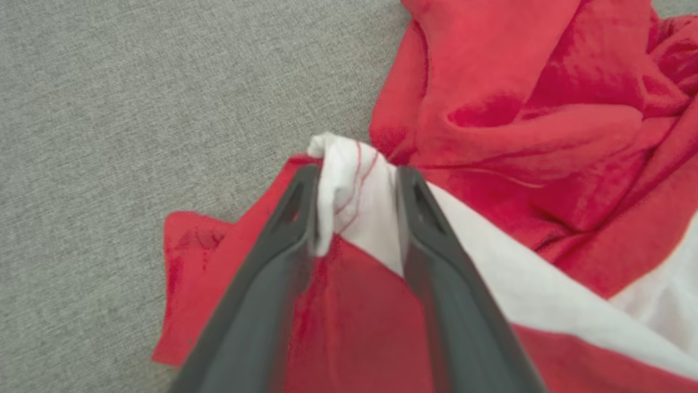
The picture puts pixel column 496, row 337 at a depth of 6.5 cm.
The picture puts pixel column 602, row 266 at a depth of 11.5 cm.
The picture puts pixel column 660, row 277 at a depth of 11.8 cm.
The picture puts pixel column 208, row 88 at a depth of 15.3 cm.
